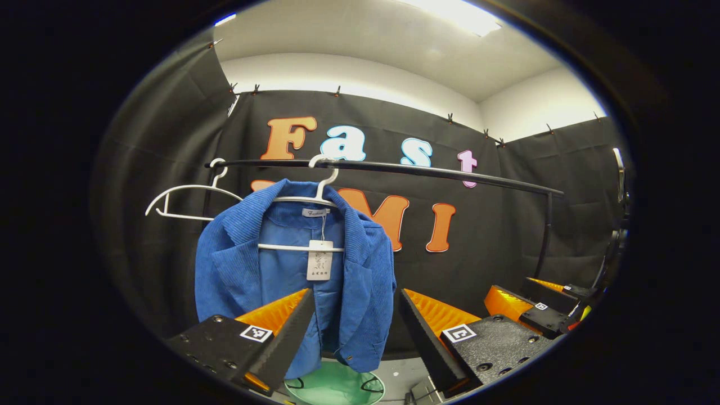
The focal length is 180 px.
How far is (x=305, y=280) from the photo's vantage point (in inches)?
12.61

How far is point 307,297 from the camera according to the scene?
0.133 metres

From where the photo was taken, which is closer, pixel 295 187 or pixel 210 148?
pixel 295 187

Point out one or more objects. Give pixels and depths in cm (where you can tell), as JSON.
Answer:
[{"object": "rail", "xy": [450, 174], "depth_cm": 27.0}, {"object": "green hamper", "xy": [332, 388]}, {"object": "white hanger", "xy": [321, 200]}]

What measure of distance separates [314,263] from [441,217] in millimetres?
749

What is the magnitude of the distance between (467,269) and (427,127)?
96.0cm

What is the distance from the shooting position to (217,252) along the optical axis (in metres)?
0.174

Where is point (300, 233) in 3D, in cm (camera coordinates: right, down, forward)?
(-10.7, 6.2, 31.2)

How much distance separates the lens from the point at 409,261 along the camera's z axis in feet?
2.742

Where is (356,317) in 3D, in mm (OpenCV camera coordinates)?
(-5, 266, 304)

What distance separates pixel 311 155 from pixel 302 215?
61.4 cm

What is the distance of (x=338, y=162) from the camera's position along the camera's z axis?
31.2 centimetres

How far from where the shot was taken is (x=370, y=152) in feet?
2.856

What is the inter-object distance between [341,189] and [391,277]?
51.9 cm

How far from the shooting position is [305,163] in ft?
1.066

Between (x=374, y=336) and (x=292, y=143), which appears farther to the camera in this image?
(x=292, y=143)

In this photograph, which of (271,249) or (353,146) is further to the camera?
(353,146)

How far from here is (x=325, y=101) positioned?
34.80 inches
